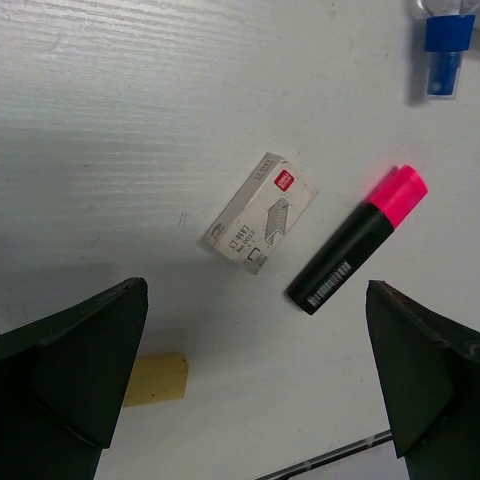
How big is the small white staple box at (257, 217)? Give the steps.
Real size ≈ 5.3 cm
Opposite edges: (227, 257), (294, 170)
Size in pixels = √((294 − 227)² + (257 − 170)²) = 110 px
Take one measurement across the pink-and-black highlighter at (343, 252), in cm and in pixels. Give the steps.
Real size ≈ 10.4 cm
Opposite edges: (296, 303), (417, 174)
Size in pixels = √((417 − 296)² + (303 − 174)²) = 177 px
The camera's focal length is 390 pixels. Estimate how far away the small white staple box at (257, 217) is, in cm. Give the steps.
Distance from the camera = focal length × real size ÷ size in pixels = 390 × 5.3 ÷ 110 = 18.8 cm
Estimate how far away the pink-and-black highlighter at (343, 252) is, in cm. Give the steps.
Distance from the camera = focal length × real size ÷ size in pixels = 390 × 10.4 ÷ 177 = 22.9 cm
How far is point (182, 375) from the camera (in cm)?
20.7
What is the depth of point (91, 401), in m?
0.104
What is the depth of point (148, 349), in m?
0.206
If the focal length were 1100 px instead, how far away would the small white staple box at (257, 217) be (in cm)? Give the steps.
Distance from the camera = focal length × real size ÷ size in pixels = 1100 × 5.3 ÷ 110 = 53.0 cm
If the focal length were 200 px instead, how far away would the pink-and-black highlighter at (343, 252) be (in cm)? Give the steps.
Distance from the camera = focal length × real size ÷ size in pixels = 200 × 10.4 ÷ 177 = 11.8 cm
